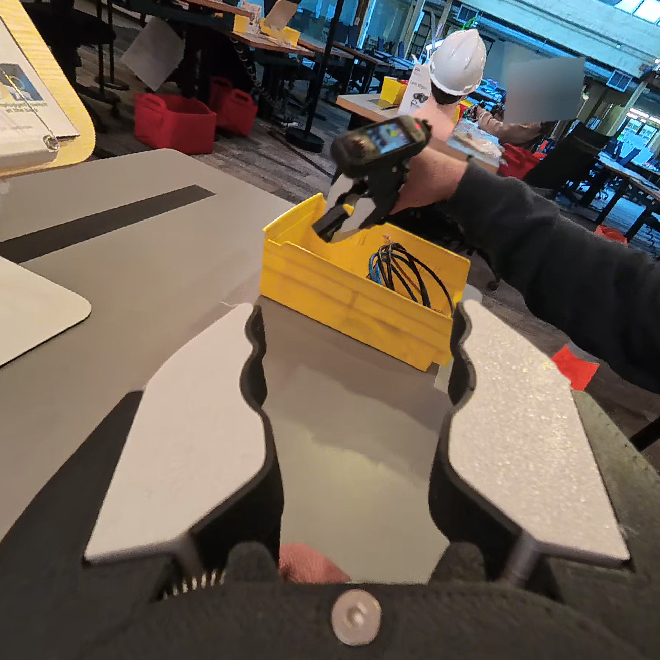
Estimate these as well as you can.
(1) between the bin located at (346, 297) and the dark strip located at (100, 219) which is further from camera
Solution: The dark strip, it's more distant.
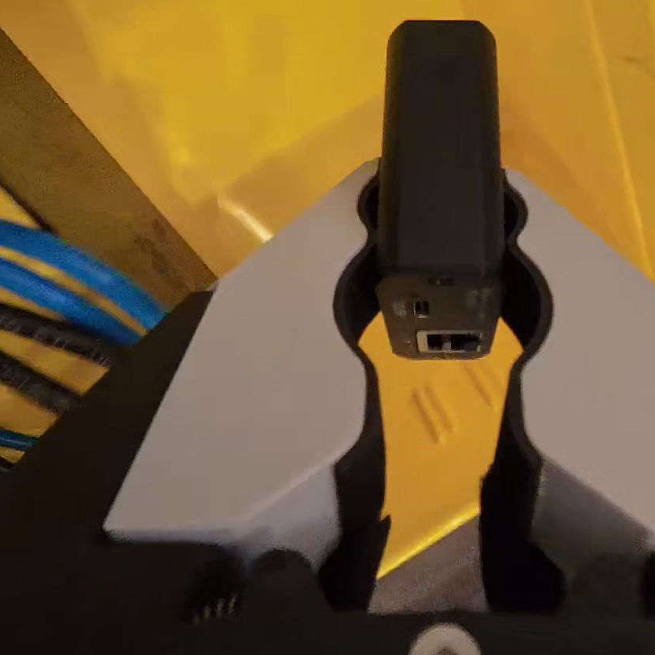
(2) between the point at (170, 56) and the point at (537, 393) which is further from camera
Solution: The point at (170, 56), it's more distant.
